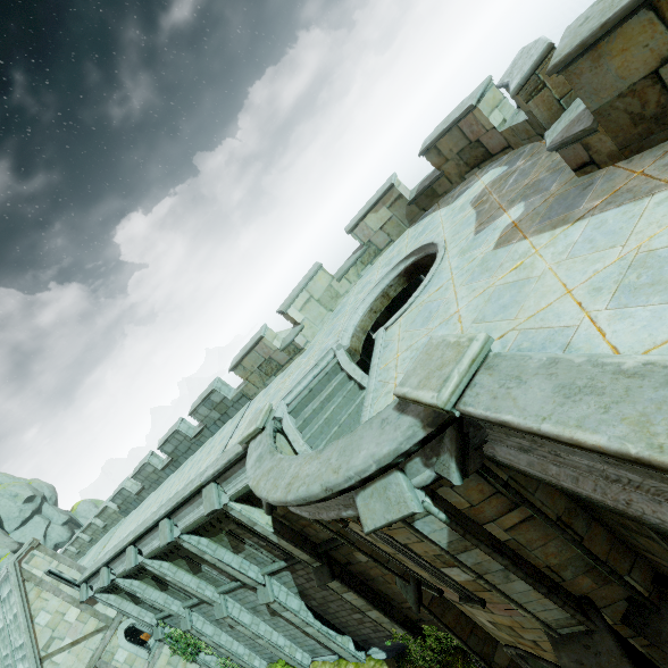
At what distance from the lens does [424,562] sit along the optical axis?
20.1ft

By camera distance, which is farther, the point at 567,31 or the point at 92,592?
the point at 92,592

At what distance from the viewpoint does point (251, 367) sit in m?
13.2

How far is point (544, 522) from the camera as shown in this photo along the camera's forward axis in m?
4.58

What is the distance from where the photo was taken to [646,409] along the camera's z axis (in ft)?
7.10

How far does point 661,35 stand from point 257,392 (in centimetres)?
1298

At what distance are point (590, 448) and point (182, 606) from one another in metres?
21.8

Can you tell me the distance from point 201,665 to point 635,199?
91.7 ft

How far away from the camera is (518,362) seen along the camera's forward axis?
10.9 ft

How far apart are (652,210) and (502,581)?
5085mm

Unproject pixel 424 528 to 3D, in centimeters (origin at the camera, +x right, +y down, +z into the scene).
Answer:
(122, 265, 487)

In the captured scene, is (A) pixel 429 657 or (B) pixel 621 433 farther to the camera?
(A) pixel 429 657

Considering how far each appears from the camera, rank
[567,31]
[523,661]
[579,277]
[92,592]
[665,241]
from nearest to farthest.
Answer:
[665,241] → [579,277] → [567,31] → [523,661] → [92,592]

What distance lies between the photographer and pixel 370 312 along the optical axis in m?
10.4

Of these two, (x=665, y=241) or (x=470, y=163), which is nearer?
(x=665, y=241)

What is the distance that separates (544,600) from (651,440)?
4794mm

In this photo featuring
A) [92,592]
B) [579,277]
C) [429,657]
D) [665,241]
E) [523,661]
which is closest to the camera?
[665,241]

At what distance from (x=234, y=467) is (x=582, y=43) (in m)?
11.0

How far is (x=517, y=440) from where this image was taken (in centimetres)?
368

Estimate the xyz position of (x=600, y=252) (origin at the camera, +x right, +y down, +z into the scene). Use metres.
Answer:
(2.70, -0.82, 3.71)

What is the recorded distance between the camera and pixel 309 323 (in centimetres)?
1256

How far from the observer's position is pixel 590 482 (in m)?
3.02

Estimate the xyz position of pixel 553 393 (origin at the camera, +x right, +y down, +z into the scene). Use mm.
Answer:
(1686, 462, 2781)
